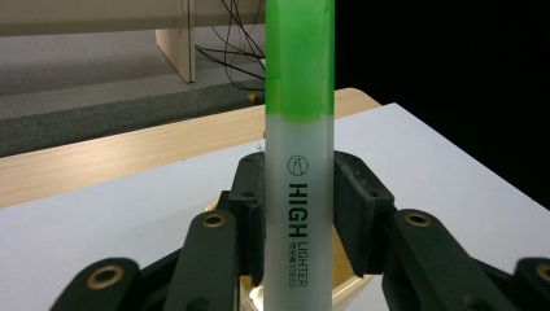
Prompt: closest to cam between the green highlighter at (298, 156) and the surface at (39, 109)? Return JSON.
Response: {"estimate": "green highlighter at (298, 156)"}

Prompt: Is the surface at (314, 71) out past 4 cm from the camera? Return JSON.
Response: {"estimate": true}

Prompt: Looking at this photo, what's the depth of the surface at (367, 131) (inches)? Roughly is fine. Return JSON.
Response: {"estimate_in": 17}

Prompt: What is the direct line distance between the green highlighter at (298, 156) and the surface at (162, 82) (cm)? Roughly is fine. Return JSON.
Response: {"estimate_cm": 185}

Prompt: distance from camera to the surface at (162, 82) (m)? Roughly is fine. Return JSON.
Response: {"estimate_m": 1.73}

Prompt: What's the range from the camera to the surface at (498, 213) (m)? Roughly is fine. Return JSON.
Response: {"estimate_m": 0.35}

